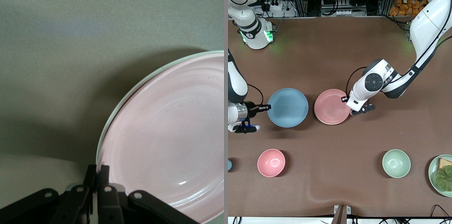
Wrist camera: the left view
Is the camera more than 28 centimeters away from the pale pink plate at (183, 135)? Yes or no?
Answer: No.
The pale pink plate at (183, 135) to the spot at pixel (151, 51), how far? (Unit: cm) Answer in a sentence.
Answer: Measured point to point, the pale pink plate at (183, 135) and the spot at pixel (151, 51) are 9.1 centimeters apart.
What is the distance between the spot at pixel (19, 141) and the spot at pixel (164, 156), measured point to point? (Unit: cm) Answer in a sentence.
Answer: Between the spot at pixel (19, 141) and the spot at pixel (164, 156), the distance is 14.4 centimeters.
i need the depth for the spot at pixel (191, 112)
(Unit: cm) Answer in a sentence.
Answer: Measured from the camera, the spot at pixel (191, 112) is 17.6 centimeters away.
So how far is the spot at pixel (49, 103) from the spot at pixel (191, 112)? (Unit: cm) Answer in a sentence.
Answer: The estimated distance from the spot at pixel (191, 112) to the spot at pixel (49, 103) is 13.4 centimeters.
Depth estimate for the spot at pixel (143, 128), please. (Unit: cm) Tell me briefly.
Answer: The spot at pixel (143, 128) sits 17.0 centimeters from the camera.
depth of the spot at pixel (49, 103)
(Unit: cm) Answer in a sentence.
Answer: The camera is separated from the spot at pixel (49, 103) by 15.9 centimeters.
